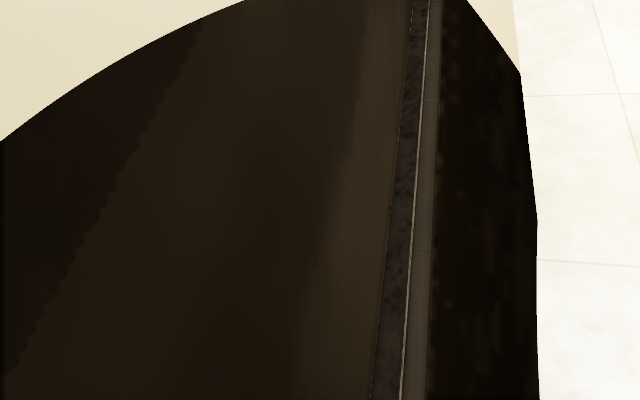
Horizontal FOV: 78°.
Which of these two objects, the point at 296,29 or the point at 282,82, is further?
the point at 296,29

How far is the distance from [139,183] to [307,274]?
0.20 meters

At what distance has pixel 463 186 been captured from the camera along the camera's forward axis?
64mm

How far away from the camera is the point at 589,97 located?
1.06 m

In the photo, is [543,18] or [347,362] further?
[543,18]

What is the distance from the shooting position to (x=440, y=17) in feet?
4.55

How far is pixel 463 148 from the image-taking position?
6.8cm

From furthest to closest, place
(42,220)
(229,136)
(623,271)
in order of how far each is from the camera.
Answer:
(623,271)
(229,136)
(42,220)

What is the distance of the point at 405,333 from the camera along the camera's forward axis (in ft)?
2.65

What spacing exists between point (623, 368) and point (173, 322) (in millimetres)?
861

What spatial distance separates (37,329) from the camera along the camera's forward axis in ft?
0.33

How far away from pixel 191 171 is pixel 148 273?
0.145ft

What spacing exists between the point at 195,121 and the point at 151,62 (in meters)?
0.03

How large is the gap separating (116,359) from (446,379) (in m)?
0.10

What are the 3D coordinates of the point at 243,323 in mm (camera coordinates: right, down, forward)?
(-41, 66, 214)

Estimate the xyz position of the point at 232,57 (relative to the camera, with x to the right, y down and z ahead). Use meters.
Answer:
(-0.042, -0.068, 0.191)

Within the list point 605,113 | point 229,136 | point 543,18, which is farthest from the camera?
point 543,18

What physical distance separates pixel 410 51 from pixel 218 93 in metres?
1.14

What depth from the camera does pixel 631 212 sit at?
0.87m

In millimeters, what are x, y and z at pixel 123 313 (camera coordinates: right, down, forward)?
(-64, 37, 130)

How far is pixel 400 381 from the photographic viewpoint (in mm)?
716

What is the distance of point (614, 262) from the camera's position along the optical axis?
2.687ft

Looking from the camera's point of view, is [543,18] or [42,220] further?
[543,18]
